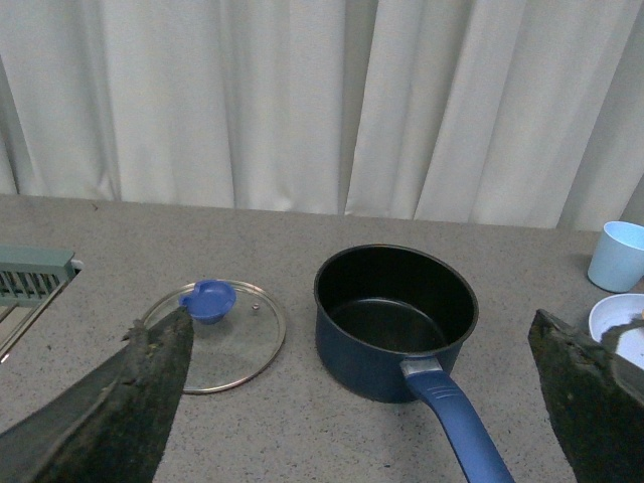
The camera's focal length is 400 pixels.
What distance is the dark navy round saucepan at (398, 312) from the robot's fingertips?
The dark navy round saucepan at (398, 312) is located 16.5 inches from the end effector's fingertips.
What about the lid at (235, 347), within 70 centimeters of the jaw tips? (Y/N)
Y
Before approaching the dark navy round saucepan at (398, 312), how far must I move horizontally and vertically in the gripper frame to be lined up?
To center the dark navy round saucepan at (398, 312) on the tool axis, the gripper moves 3.5 inches to the right and 10.0 inches down.
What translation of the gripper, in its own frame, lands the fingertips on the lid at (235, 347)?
The fingertips will meet the lid at (235, 347) after a gripper-frame move of 4.1 inches to the left, 10.0 inches down and 10.2 inches forward.
